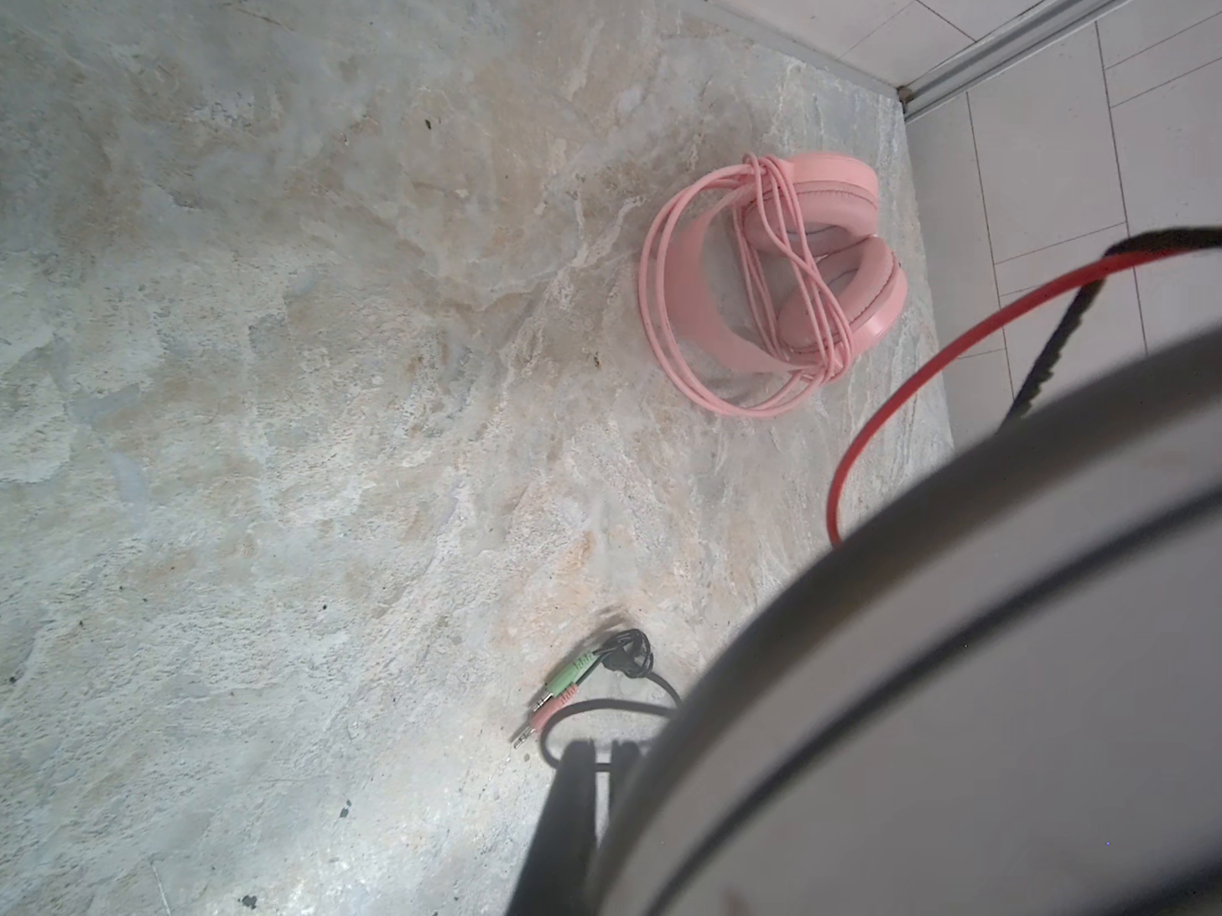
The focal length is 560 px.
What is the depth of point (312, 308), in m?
0.288
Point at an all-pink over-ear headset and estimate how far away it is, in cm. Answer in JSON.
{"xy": [801, 205], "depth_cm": 42.0}
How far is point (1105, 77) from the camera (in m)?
0.588
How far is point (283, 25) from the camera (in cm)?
29.3
